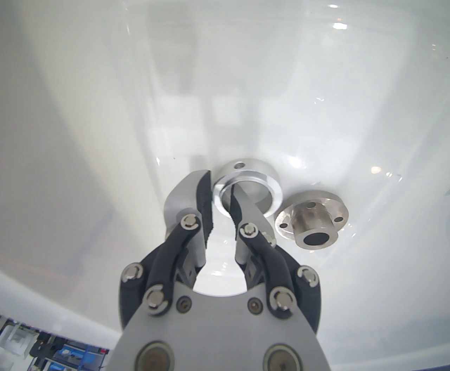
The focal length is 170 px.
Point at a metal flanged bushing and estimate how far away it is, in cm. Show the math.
Position in the image: (311, 218)
Edge pixels: (297, 244), (327, 192)
Apparent size = √((327 − 297)² + (244 − 192)²) = 60 px
Physical size ≈ 4.6 cm
Distance = focal length × physical size / apparent size = 170 × 4.6 / 60 = 13.0 cm
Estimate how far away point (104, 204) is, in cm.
14.9
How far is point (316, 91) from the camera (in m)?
0.09
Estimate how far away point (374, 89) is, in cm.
8.0
